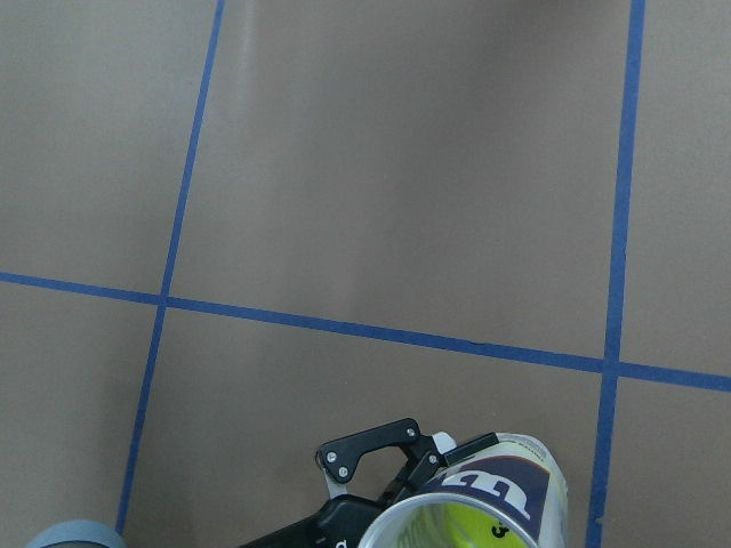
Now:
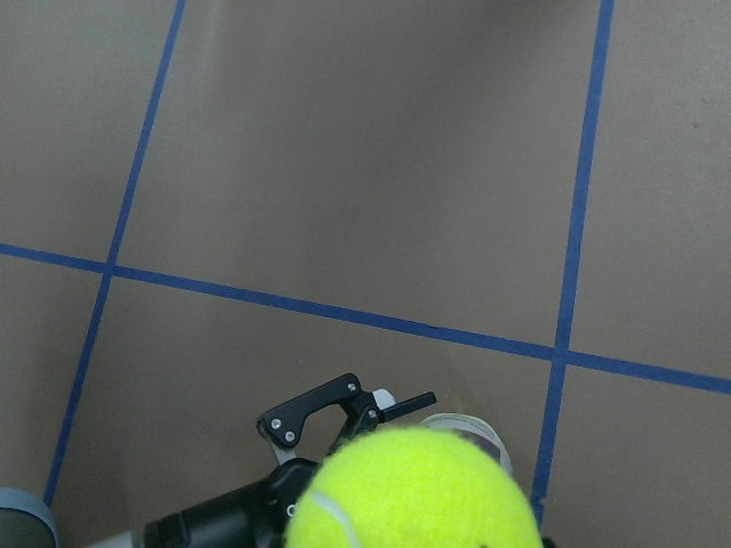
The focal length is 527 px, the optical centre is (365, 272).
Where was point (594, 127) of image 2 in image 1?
[633, 126]
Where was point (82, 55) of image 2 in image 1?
[127, 99]
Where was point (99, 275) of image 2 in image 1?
[154, 307]
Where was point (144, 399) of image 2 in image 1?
[202, 424]
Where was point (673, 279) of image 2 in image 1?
[729, 281]
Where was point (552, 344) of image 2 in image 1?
[601, 355]
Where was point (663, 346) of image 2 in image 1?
[722, 353]
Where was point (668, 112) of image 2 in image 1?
[713, 104]
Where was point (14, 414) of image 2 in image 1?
[86, 443]
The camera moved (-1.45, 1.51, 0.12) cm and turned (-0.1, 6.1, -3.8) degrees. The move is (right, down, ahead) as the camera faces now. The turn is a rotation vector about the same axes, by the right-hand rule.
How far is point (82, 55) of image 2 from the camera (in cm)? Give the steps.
Match in image 1: (127, 99)
Lens distortion: small
Without the rotation = (127, 99) rotated by (0.1, -6.1, 3.8) degrees = (69, 70)
Parallax in y = 70 - 55 = 15 px
Pixels from centre = 70 - 272 = -202 px
Depth = (focal length * move down - pixels from centre * move ahead) / parallax = (527 * 1.51 - (-202) * 0.12) / 15 = (795.77 - (-24.24)) / 15 = 820.01 / 15 = 54.7 cm
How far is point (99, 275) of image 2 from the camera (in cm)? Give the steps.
Match in image 1: (154, 307)
Lens distortion: small
Without the rotation = (154, 307) rotated by (0.1, -6.1, 3.8) degrees = (84, 291)
Parallax in y = 291 - 275 = 16 px
Pixels from centre = 291 - 272 = 19 px
Depth = (focal length * move down - pixels from centre * move ahead) / parallax = (527 * 1.51 - 19 * 0.12) / 16 = (795.77 - 2.28) / 16 = 793.49 / 16 = 49.6 cm
